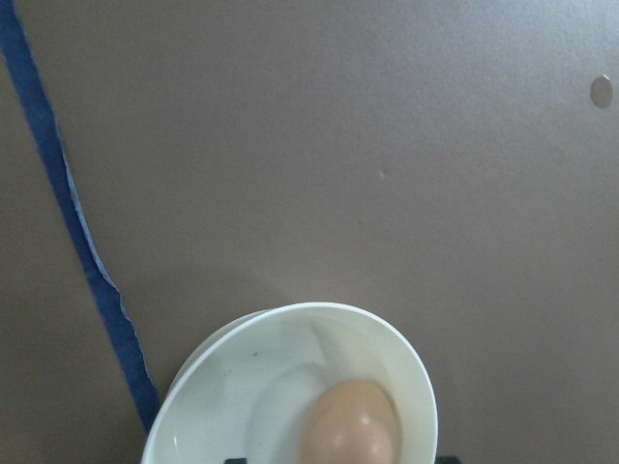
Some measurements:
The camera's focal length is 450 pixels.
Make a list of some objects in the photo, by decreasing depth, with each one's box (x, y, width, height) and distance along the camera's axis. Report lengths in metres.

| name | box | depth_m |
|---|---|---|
| white bowl | [141, 303, 296, 161] | 0.206 |
| blue tape strip | [0, 0, 159, 431] | 0.167 |

